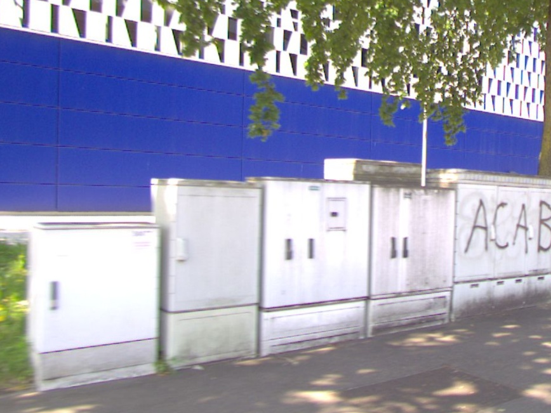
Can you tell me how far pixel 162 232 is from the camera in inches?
203

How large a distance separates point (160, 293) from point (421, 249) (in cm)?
269

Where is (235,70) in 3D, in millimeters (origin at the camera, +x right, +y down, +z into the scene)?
(-1250, -4407, 21741)

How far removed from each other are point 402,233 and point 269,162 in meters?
16.5

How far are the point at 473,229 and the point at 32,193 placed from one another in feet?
48.3

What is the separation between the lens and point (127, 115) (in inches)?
786

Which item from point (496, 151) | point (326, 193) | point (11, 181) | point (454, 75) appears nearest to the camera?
point (326, 193)

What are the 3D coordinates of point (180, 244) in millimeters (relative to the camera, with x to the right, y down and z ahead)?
(-691, 278, 4989)

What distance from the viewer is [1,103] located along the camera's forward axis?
18.2m

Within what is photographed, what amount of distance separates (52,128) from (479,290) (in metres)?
14.9

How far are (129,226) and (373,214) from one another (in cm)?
233

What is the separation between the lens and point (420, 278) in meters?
6.33

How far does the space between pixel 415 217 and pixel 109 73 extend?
1520 cm

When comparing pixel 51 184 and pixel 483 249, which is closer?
pixel 483 249

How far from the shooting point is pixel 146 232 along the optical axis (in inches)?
191

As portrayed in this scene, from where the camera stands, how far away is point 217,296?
17.0 ft

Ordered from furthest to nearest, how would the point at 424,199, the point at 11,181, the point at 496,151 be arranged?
the point at 496,151 > the point at 11,181 > the point at 424,199

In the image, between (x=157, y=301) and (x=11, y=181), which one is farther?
(x=11, y=181)

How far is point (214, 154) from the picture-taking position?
21.4 m

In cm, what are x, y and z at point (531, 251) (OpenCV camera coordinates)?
(314, 53, 735)

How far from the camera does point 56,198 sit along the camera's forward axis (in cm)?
1904

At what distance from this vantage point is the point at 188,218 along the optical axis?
5.04 meters

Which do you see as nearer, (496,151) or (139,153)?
(139,153)
